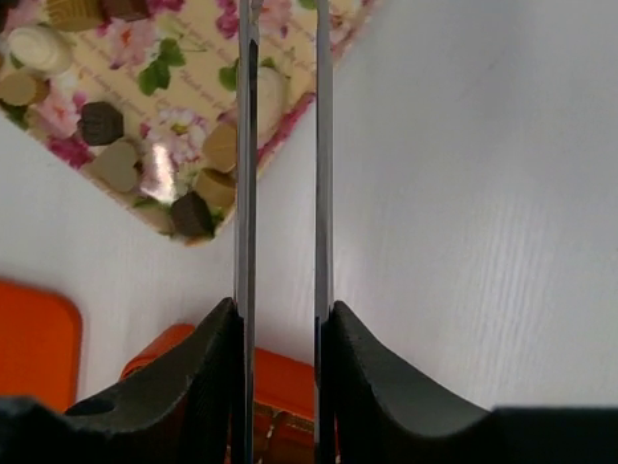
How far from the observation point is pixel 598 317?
1.006ft

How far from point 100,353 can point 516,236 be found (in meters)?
0.282

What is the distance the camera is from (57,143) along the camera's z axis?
1.048ft

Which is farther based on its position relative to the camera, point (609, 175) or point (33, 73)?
point (33, 73)

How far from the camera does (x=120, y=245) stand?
33.8 centimetres

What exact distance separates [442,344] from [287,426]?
10.7cm

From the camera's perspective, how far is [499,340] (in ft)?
1.038

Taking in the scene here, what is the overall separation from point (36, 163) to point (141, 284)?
0.344ft

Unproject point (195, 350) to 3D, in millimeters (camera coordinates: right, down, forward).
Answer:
(-22, 23, 99)

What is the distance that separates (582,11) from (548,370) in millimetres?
204

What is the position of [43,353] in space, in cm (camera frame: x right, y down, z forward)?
(-18.9, 8.6, 35.8)

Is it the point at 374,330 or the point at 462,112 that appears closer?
the point at 462,112

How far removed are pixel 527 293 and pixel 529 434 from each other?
0.300 meters

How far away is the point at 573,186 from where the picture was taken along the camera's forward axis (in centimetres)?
29.6

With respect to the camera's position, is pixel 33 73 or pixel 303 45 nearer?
pixel 303 45

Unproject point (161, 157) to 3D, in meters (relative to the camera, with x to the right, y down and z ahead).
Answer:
(-0.092, -0.046, 0.321)

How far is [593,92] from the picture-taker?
0.287m

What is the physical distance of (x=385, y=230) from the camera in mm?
314

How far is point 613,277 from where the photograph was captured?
302 mm

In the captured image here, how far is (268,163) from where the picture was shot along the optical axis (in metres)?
0.301

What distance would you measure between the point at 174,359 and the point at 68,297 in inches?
11.47
